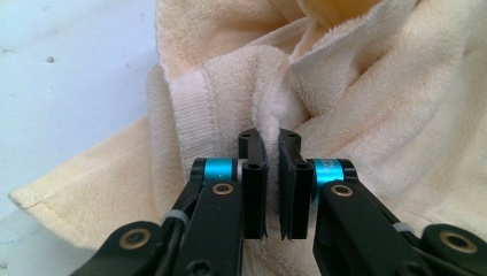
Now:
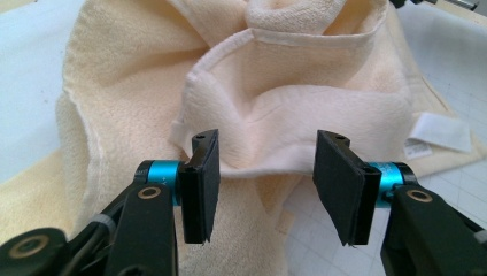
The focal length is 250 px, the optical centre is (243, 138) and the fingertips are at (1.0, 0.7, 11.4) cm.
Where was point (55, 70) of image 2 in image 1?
[136, 35]
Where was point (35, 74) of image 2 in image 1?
[117, 36]
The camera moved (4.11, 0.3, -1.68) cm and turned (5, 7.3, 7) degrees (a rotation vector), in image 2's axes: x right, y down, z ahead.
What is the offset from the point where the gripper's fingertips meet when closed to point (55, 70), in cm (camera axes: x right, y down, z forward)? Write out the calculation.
Match in image 1: (136, 35)
Lens distortion: small
Corrected for the turn = (136, 35) rotated by (-5, -7.3, -7) degrees = (89, 70)
Disparity in x = 89 - 55 = 34 px
Pixels from centre = 89 - 243 = -154 px
Depth = (focal length * move right - pixels from centre * move ahead) / disparity = (250 * 4.11 - (-154) * (-1.68)) / 34 = (1027.5 - 258.72) / 34 = 768.78 / 34 = 22.6 cm
Right of the camera ~ -17.2 cm
Down from the camera ~ -6.2 cm
From the fingertips = (right, down, depth) - fingertips = (-17.2, -6.2, 22.6) - (1.0, 0.7, 11.4) = (-18.2, -6.9, 11.2) cm
Between the fingers? no
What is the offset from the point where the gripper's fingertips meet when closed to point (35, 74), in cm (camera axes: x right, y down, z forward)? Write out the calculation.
Match in image 1: (117, 36)
Lens distortion: small
Corrected for the turn = (117, 36) rotated by (-5, -7.3, -7) degrees = (68, 72)
Disparity in x = 68 - 35 = 33 px
Pixels from centre = 68 - 243 = -175 px
Depth = (focal length * move right - pixels from centre * move ahead) / disparity = (250 * 4.11 - (-175) * (-1.68)) / 33 = (1027.5 - 294) / 33 = 733.5 / 33 = 22.2 cm
Right of the camera ~ -18.7 cm
Down from the camera ~ -5.8 cm
From the fingertips = (right, down, depth) - fingertips = (-18.7, -5.8, 22.2) - (1.0, 0.7, 11.4) = (-19.7, -6.5, 10.8) cm
Between the fingers? no
